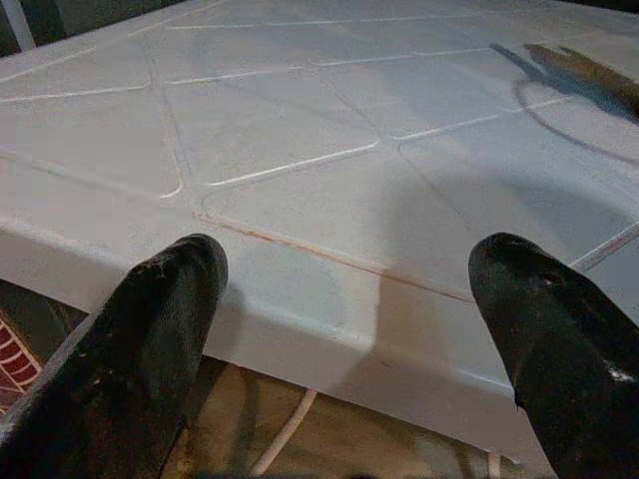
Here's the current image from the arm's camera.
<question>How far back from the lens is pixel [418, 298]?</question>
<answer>14.3 cm</answer>
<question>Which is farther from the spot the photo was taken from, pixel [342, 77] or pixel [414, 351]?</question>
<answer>Pixel [342, 77]</answer>
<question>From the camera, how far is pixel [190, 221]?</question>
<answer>15.8 cm</answer>
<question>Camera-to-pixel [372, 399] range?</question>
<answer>14.0 cm</answer>
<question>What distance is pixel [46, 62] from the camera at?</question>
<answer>24.9 cm</answer>
